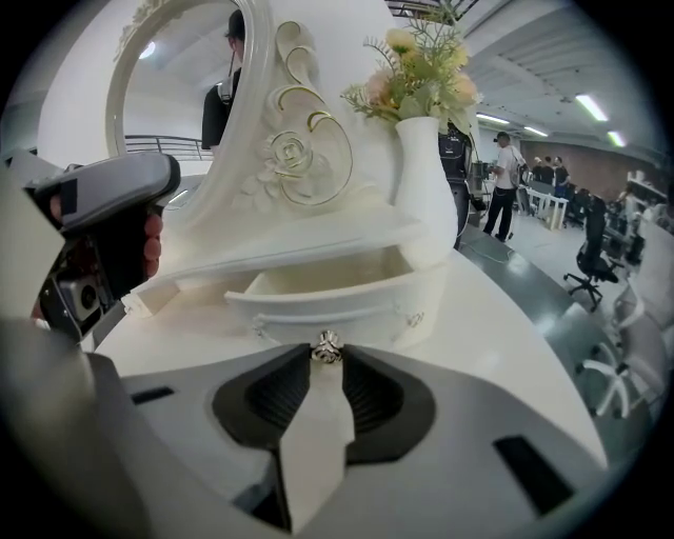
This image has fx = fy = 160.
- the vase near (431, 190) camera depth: 0.182 m.
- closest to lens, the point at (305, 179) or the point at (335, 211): The point at (305, 179).
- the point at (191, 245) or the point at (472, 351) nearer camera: The point at (472, 351).
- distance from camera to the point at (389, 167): 0.226 m.
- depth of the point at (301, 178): 0.211 m.
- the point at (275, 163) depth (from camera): 0.207 m.
